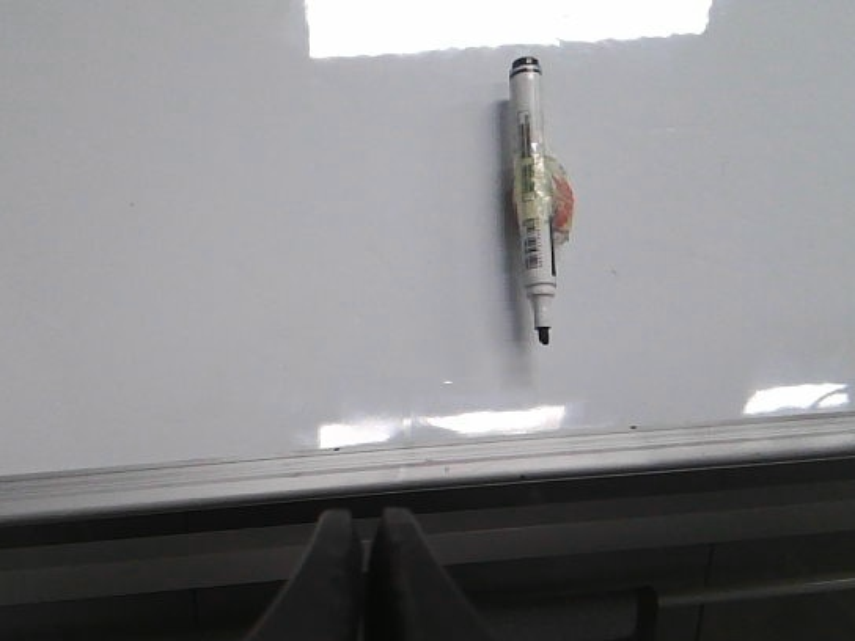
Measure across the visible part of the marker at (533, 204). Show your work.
Actual size: about 13.6 cm
Edge pixels: (526, 57), (540, 341)
Apparent size = sqrt((540 - 526)^2 + (341 - 57)^2) = 284 px
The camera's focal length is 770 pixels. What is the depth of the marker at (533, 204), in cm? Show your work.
Distance from the camera = focal length * actual size / apparent size = 770 * 13.6 / 284 = 36.9 cm
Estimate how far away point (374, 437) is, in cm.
34.3
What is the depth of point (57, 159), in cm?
34.8
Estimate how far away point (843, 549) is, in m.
0.434
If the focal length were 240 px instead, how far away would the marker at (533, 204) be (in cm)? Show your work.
Distance from the camera = focal length * actual size / apparent size = 240 * 13.6 / 284 = 11.5 cm
